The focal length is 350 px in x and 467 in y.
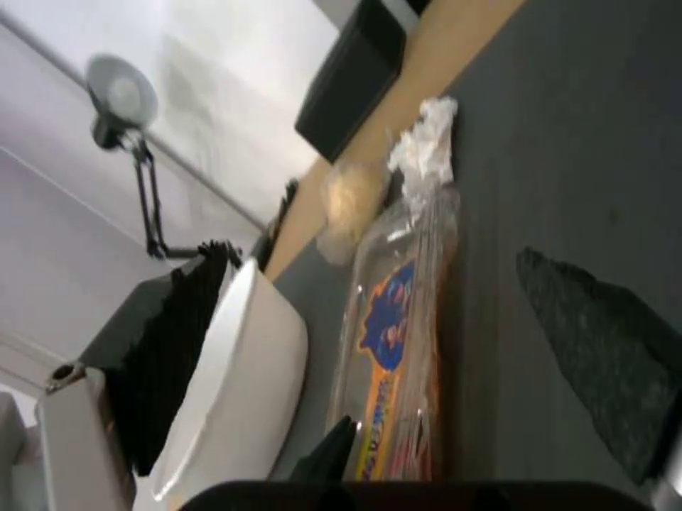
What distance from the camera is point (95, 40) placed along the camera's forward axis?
2.669ft

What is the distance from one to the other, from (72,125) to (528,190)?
116.9cm

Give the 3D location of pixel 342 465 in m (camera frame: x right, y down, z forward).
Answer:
(0.001, 0.094, 0.208)

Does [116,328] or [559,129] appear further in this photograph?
[559,129]

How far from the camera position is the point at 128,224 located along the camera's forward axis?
1204 millimetres

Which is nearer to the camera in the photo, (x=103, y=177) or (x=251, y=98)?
(x=251, y=98)

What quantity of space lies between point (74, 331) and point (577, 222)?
4.202 feet

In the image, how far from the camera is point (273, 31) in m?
0.69

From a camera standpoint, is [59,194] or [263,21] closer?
[263,21]

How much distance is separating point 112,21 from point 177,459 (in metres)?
0.74

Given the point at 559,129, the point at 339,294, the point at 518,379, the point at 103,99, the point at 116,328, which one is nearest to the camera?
the point at 116,328

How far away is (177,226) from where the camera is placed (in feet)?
3.70

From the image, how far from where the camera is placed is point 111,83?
673 millimetres

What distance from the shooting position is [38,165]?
1.09 m

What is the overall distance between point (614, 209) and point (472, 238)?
9.3cm

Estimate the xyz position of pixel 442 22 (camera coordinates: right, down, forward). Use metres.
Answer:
(0.150, -0.261, 0.516)

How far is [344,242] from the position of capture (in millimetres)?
401

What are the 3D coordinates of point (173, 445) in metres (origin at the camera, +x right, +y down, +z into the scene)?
(-0.217, 0.184, 0.448)

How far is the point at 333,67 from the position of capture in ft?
1.90

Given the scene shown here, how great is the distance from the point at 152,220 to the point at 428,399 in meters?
0.89

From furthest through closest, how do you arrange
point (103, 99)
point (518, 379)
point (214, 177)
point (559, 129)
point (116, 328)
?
point (214, 177) → point (103, 99) → point (559, 129) → point (518, 379) → point (116, 328)

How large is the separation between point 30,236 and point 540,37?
4.422ft

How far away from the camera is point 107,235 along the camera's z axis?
46.57 inches
